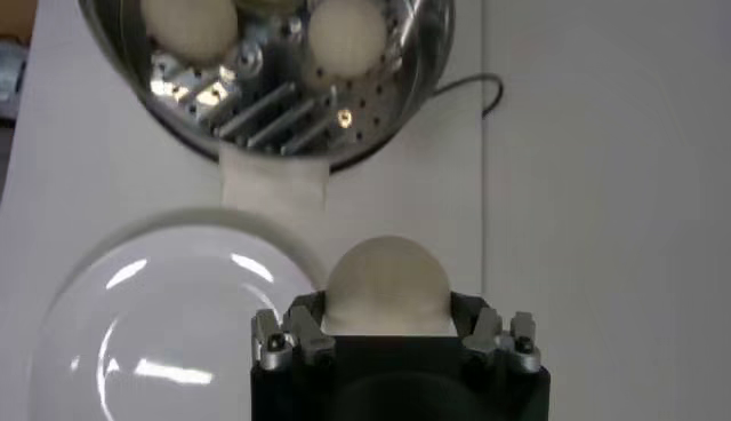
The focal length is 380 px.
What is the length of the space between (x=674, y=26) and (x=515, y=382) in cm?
86.9

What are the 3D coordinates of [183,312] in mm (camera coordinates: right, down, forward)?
(-219, 115, 442)

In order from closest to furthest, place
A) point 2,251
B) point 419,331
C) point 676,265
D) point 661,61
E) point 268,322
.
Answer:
point 268,322
point 419,331
point 2,251
point 676,265
point 661,61

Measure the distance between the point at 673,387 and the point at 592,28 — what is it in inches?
23.98

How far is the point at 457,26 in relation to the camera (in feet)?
1.954

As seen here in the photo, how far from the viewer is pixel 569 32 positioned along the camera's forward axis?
64.2 cm

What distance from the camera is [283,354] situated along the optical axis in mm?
143

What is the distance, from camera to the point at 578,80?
63.3 centimetres

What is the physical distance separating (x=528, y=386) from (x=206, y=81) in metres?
0.346

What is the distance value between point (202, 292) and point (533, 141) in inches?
20.63

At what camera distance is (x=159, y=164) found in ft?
1.518

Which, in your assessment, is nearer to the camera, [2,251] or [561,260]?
[2,251]

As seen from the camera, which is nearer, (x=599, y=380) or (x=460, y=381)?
(x=460, y=381)

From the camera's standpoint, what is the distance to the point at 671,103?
67.9 cm

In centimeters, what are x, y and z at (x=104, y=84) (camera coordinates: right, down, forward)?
(-32.5, -16.0, 46.0)

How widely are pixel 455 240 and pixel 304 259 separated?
214mm

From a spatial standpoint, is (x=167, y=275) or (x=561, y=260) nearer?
(x=167, y=275)

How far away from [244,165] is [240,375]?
28.5cm

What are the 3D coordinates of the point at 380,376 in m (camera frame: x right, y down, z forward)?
(0.004, 0.059, 0.138)

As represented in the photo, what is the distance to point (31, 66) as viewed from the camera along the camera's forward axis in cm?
44.4

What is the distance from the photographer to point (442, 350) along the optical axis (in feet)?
0.519

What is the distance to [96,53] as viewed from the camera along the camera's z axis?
0.463 metres

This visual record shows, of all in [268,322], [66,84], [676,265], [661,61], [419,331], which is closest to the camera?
[268,322]
